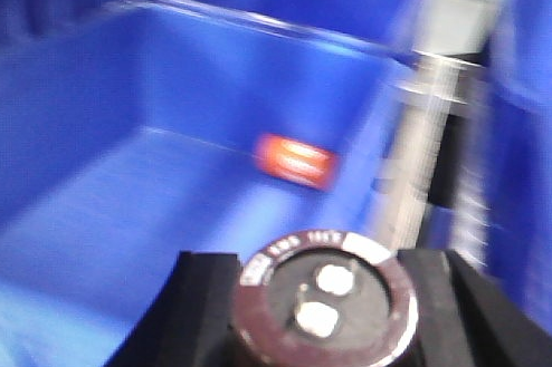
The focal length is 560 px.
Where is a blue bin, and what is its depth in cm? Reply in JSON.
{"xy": [108, 132], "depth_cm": 60.7}
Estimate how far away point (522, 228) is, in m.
0.508
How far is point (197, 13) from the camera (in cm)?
61.4
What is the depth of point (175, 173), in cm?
61.9
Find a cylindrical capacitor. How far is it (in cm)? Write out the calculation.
Position in the image: (324, 318)
Endpoints: (234, 328), (415, 328)
Size in the image = 415 - 234 = 181 px
Actual size ≈ 2.6 cm
Depth = focal length * actual size / size in the image = 560 * 2.6 / 181 = 8.0 cm
